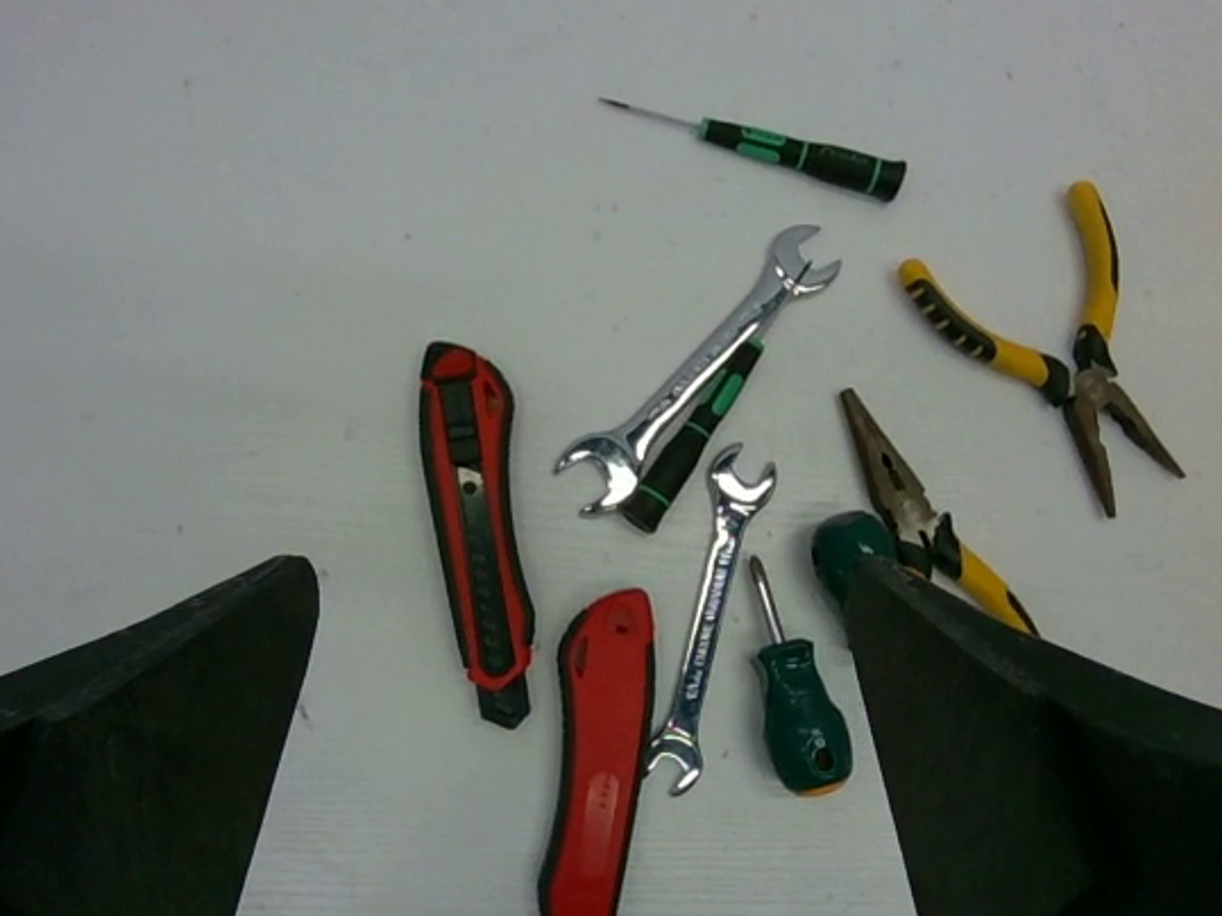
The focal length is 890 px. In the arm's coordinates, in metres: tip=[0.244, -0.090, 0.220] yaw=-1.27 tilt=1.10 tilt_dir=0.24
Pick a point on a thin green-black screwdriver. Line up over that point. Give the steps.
Thin green-black screwdriver: pixel (778, 146)
Spot straight below the gripper: (545, 635)
Offset right in the image: about 0.106 m
Offset up in the image: about 0.223 m
Image right, in the arm's axes = (cos(yaw), sin(yaw)) = (cos(-1.27), sin(-1.27)) = (0.296, -0.955)
Image up, in the arm's axes = (-sin(yaw), cos(yaw)) = (0.955, 0.296)
Move = offset right * image right + offset up * image up = 0.106 * (0.296, -0.955) + 0.223 * (0.955, 0.296) = (0.244, -0.035) m
Goal = tip + move = (0.244, -0.090) + (0.244, -0.035) = (0.488, -0.125) m
Length of the move = sqrt(0.244^2 + (-0.035)^2) = 0.246 m
Lined up before moving (within 0.02 m)? 0.246 >= 0.02, so no
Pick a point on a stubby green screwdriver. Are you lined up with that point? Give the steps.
Stubby green screwdriver: pixel (801, 710)
Spot straight below the gripper: (545, 635)
Offset right in the image: about 0.098 m
Offset up in the image: about -0.031 m
Image right, in the arm's axes = (cos(yaw), sin(yaw)) = (cos(-1.27), sin(-1.27)) = (0.296, -0.955)
Image up, in the arm's axes = (-sin(yaw), cos(yaw)) = (0.955, 0.296)
Move = offset right * image right + offset up * image up = 0.098 * (0.296, -0.955) + (-0.031) * (0.955, 0.296) = (-0.001, -0.103) m
Goal = tip + move = (0.244, -0.090) + (-0.001, -0.103) = (0.243, -0.193) m
Length of the move = sqrt((-0.001)^2 + (-0.103)^2) = 0.103 m
Lined up (within 0.02 m)? 0.103 >= 0.02, so no
